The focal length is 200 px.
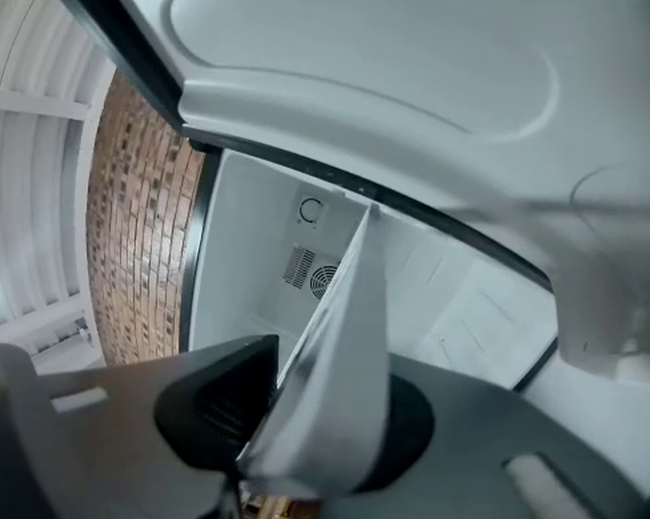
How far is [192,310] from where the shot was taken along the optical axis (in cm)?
22.7

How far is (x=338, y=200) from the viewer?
359 millimetres

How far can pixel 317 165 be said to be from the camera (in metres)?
0.10

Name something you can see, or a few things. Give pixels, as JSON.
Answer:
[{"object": "shelf", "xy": [338, 345]}]

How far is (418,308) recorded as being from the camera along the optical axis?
389mm

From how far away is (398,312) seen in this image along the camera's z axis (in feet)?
1.31

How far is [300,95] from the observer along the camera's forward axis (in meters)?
0.06

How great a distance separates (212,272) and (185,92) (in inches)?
7.76

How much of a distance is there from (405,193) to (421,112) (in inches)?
1.29

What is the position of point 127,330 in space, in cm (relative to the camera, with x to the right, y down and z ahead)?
(-117.9, 46.7, 85.4)

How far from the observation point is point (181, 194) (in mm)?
565

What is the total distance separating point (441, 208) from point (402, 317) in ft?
1.21

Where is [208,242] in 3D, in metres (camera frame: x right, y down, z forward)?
(-0.126, -0.017, 0.196)

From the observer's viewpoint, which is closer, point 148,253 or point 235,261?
point 235,261

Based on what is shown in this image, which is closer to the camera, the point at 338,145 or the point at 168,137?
the point at 338,145

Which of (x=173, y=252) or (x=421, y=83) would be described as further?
(x=173, y=252)

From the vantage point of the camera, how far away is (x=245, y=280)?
32.6 cm
